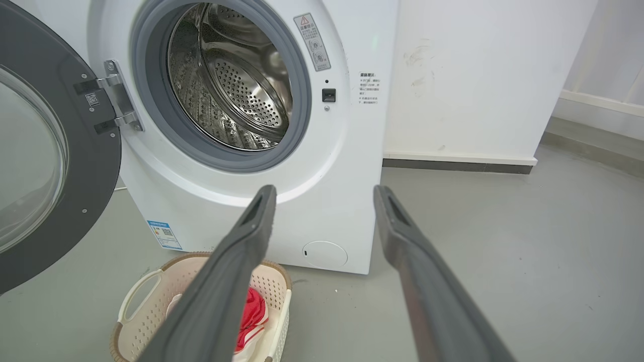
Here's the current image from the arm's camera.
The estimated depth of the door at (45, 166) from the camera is 390 mm.
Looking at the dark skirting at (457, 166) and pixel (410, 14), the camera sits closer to pixel (410, 14).
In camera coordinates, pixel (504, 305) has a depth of 589 mm.
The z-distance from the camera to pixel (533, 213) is 842 mm.
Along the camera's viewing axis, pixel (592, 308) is 560 mm out.
